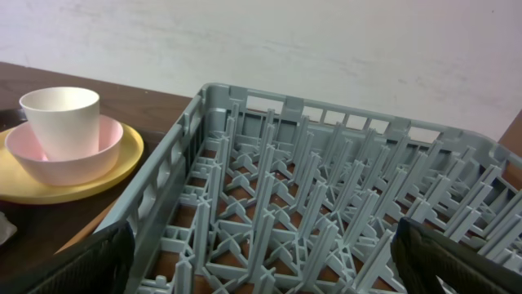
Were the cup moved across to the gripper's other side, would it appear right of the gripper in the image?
yes
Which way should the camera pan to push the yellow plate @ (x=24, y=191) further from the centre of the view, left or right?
right
